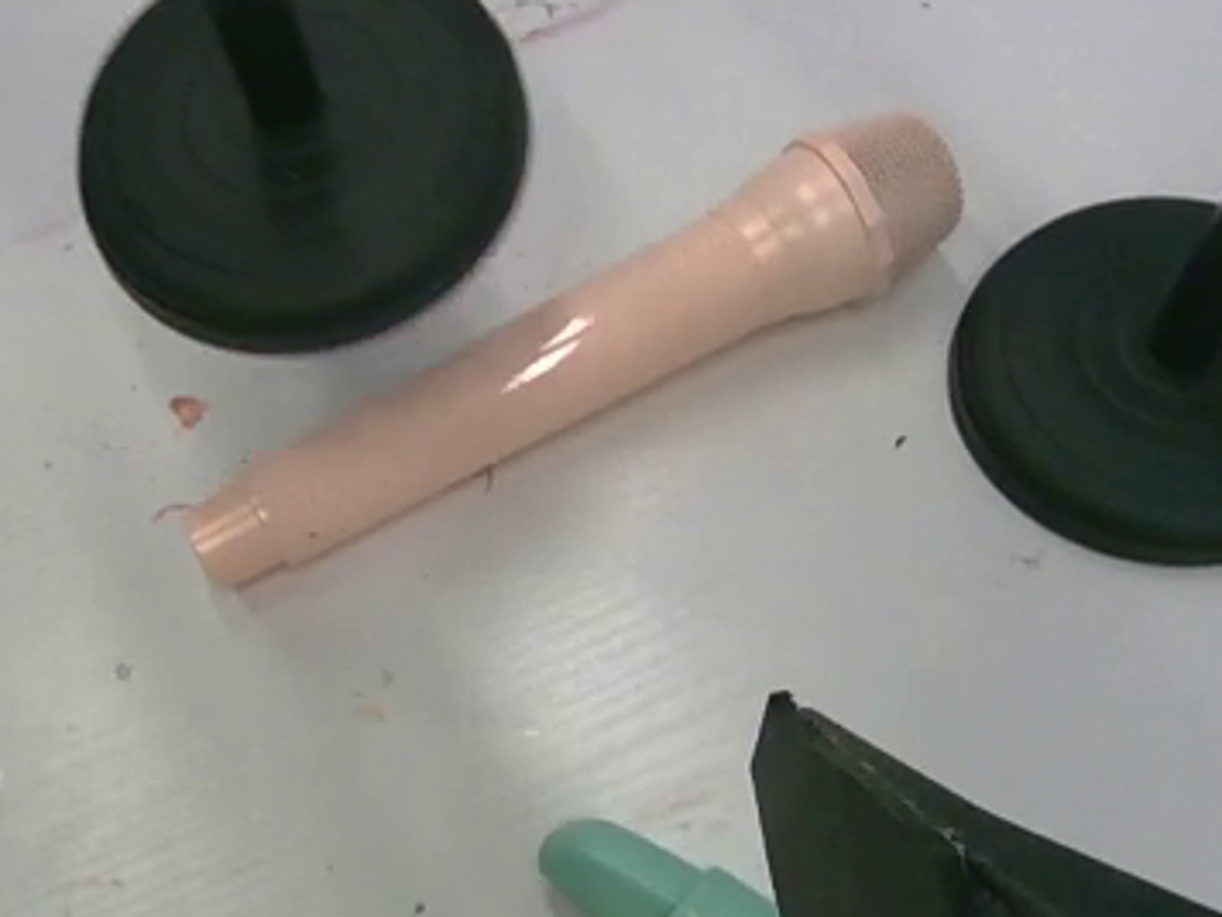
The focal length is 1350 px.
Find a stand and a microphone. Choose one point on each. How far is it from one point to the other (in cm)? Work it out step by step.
Stand: at (303, 132), depth ≈ 31.1 cm
Microphone: at (852, 207), depth ≈ 36.0 cm
Gap in the image plane ≈ 14.3 cm
Depth gap = 36.0 - 31.1 = 4.9 cm
Distance = √(gap in the image plane² + depth gap²) = √(14.3² + 4.9²) = 15.1 cm
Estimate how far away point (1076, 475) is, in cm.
34.9
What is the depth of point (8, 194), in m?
0.469
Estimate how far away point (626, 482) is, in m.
0.384
